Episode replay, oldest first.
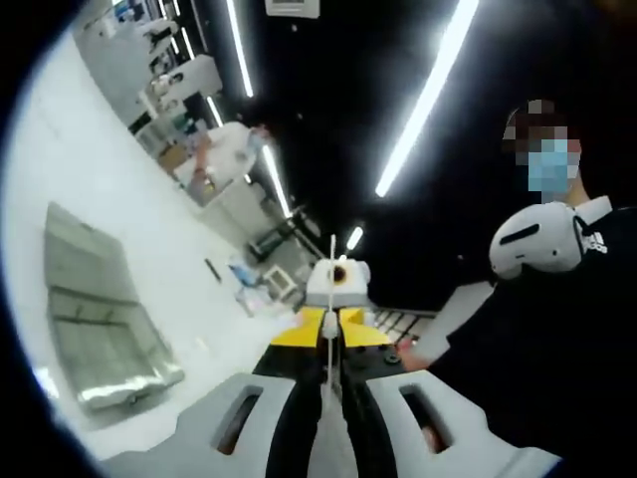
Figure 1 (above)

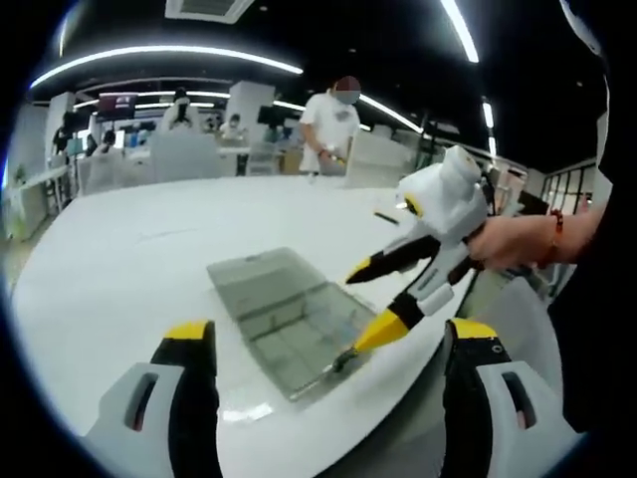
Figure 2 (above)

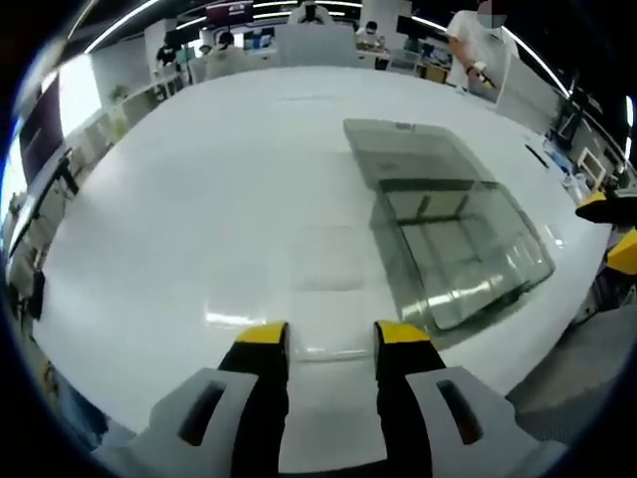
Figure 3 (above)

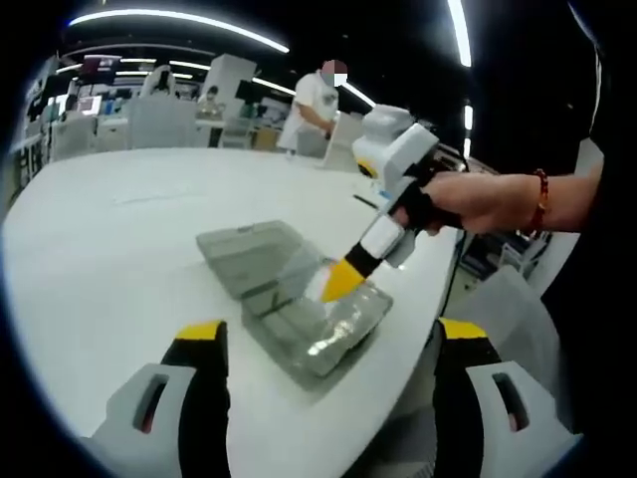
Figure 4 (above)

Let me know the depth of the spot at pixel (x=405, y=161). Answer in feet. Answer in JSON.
{"result_ft": 0.5}

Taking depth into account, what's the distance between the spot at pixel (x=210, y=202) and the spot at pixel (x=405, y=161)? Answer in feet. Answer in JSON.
{"result_ft": 1.4}

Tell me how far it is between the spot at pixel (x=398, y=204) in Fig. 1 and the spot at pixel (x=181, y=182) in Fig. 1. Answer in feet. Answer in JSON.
{"result_ft": 9.4}

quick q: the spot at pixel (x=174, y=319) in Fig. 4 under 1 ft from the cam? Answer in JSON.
{"result": true}

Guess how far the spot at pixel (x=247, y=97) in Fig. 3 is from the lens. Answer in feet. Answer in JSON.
{"result_ft": 1.5}

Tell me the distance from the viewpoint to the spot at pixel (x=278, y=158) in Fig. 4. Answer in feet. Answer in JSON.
{"result_ft": 3.7}

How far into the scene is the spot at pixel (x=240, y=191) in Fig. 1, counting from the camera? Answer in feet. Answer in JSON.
{"result_ft": 3.9}

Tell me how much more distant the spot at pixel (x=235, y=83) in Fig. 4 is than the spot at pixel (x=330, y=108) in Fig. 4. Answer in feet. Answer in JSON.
{"result_ft": 6.8}

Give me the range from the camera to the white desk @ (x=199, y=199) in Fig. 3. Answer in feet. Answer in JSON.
{"result_ft": 0.7}

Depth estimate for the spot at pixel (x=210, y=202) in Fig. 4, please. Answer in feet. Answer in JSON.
{"result_ft": 1.4}

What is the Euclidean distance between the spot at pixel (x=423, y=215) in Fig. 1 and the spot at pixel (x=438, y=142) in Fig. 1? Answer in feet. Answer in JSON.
{"result_ft": 3.9}

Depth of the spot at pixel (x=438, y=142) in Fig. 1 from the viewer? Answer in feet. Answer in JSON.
{"result_ft": 6.4}

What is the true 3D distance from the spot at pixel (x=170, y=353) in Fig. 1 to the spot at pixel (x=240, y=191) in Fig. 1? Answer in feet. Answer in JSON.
{"result_ft": 3.7}

